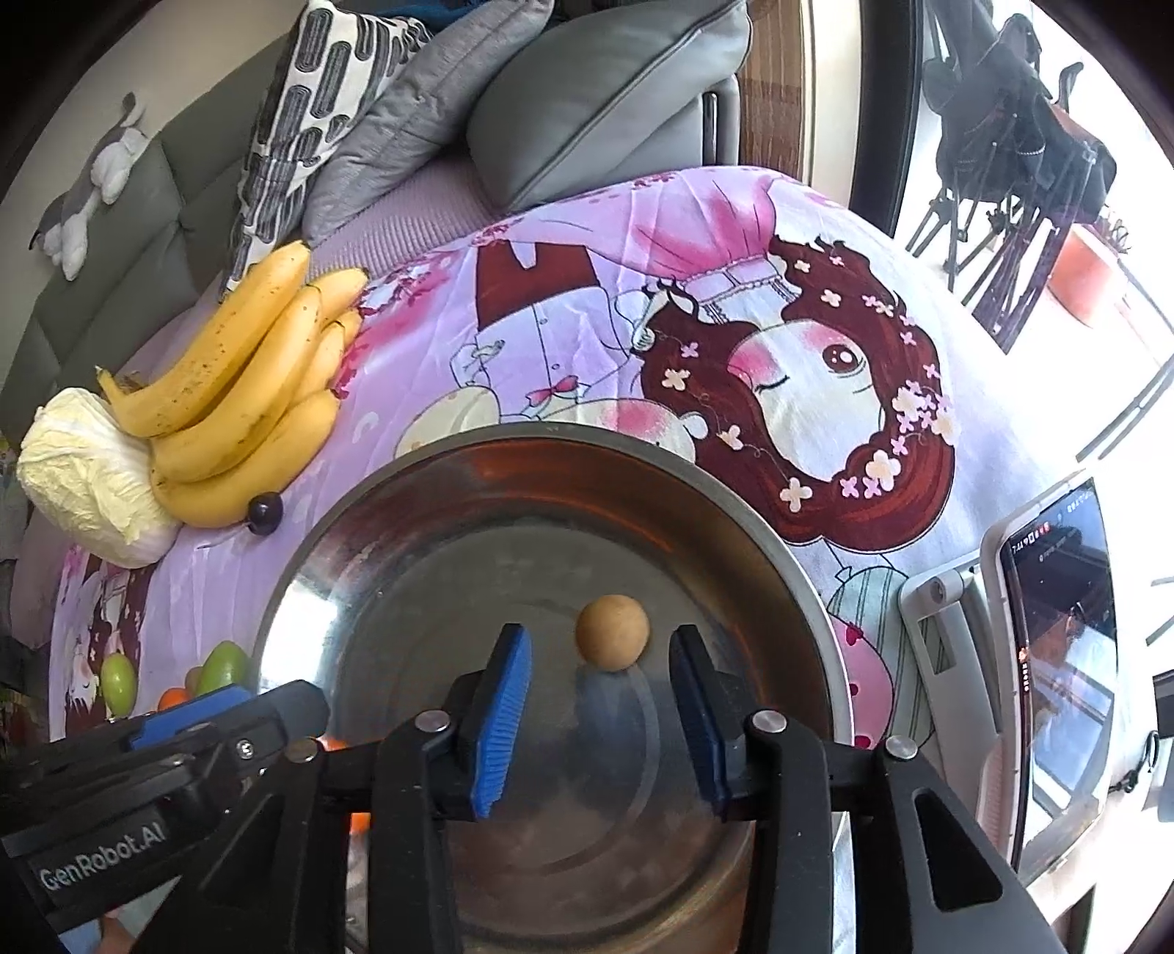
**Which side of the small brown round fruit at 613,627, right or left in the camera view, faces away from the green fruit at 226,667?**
right

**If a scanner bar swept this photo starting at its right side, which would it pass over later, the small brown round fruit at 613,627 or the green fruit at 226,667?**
the green fruit

